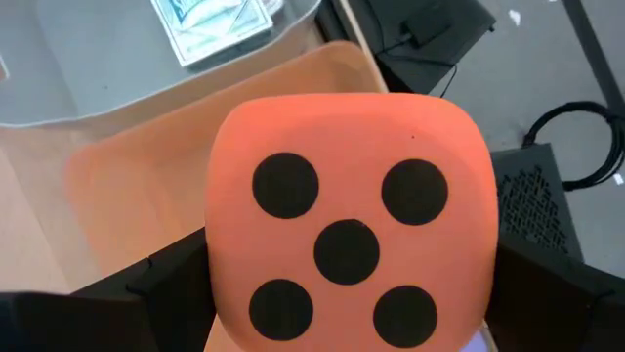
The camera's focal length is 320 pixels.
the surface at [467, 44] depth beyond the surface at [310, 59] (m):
0.444
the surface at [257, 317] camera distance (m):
0.079
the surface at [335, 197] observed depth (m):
0.076
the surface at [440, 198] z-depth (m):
0.075
